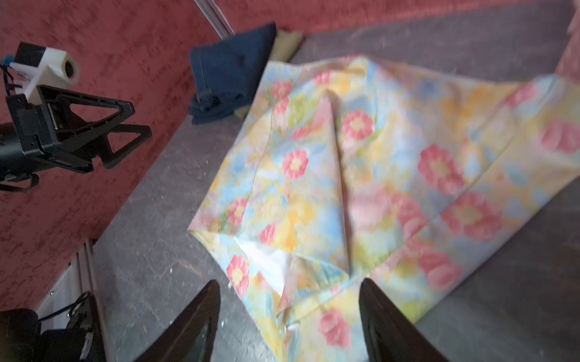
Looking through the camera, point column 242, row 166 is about 37.2 centimeters away.
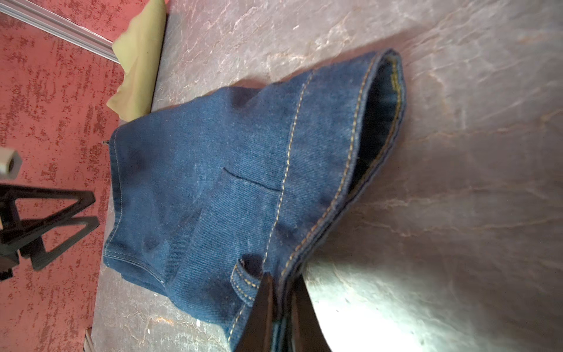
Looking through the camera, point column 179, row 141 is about 28.5 centimeters away.
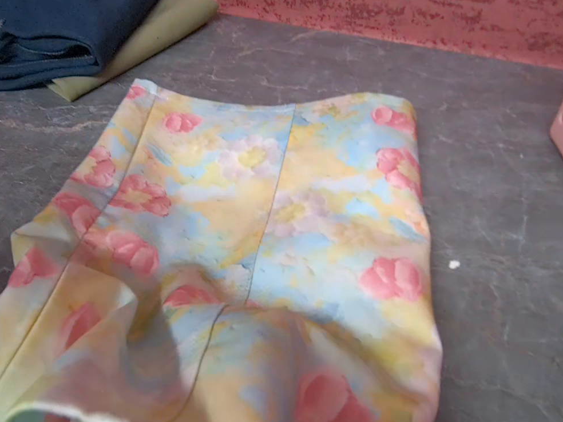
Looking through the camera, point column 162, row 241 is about 24.8 centimeters away.
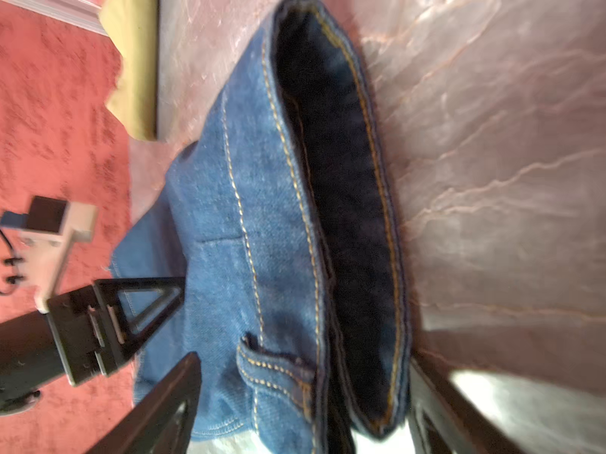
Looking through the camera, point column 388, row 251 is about 9.6 centimeters away.
